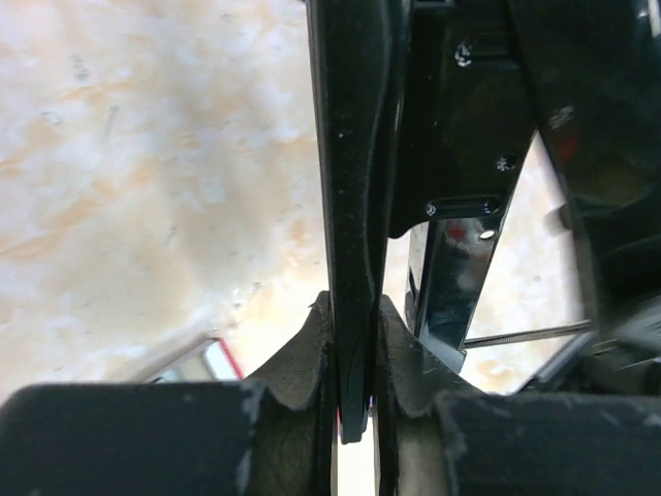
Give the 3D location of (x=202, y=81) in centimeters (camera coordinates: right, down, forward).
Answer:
(-6.5, -8.5, 23.1)

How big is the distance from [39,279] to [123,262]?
1.29 inches

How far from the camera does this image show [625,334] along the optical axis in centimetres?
9.7

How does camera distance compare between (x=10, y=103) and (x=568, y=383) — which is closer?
(x=10, y=103)

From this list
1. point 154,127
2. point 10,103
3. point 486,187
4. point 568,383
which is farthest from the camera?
point 568,383

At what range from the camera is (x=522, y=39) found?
7.6cm

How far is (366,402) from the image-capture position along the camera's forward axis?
0.12 metres

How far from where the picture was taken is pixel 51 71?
0.19 meters

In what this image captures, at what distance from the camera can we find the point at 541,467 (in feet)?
0.10

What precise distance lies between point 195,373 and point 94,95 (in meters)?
0.14

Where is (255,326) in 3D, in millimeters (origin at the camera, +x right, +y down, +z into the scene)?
(-41, 43, 250)

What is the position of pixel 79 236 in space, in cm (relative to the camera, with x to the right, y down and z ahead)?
(-11.0, -0.5, 20.1)

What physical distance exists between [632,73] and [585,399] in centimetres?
6.9

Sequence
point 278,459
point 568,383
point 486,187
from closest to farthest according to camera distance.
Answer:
1. point 278,459
2. point 486,187
3. point 568,383

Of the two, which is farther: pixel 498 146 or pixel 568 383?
pixel 568 383

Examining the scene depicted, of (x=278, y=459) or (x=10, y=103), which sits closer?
(x=278, y=459)

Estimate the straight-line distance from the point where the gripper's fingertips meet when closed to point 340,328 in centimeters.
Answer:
4.7

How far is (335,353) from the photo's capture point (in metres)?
0.10

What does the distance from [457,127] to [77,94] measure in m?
0.18

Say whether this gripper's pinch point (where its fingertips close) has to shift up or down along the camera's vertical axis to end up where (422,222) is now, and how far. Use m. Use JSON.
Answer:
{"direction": "up", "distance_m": 0.026}

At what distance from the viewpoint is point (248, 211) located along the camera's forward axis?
246 millimetres

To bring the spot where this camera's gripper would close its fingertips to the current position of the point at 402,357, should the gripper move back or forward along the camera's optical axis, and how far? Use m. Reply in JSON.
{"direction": "back", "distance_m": 0.058}

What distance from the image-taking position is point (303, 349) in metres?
0.10

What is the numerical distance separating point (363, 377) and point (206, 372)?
0.478 ft

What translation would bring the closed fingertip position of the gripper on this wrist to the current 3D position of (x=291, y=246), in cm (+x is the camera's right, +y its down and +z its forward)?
(-3.1, -2.0, 11.3)

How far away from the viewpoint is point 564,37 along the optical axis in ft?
0.24

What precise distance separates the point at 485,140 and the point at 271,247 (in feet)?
0.57
